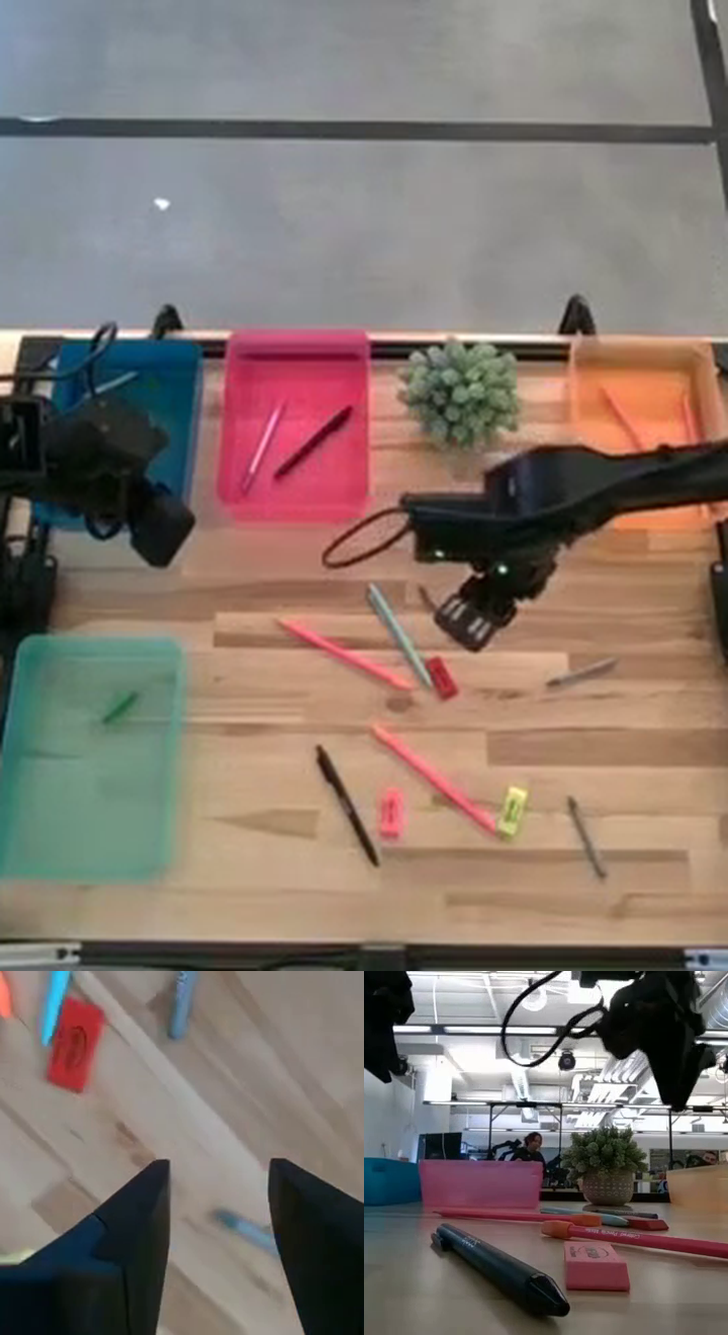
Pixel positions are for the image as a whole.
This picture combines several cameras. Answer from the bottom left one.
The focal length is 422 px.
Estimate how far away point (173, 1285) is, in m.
0.277
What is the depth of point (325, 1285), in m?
0.073
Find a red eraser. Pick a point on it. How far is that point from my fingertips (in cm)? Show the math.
Where the fingertips would meet: pixel (225, 1175), depth: about 10.9 cm
Red eraser: pixel (74, 1041), depth: about 21.8 cm
Ahead = object depth - fingertip depth = 21.8 - 10.9 = 10.9 cm
Right of the fingertips: about -6.8 cm
Down from the fingertips: about -5.1 cm
Distance = sqrt(ahead^2 + right^2 + down^2) = sqrt(10.9^2 + (-6.8)^2 + (-5.1)^2) = 13.8 cm
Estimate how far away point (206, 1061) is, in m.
0.220
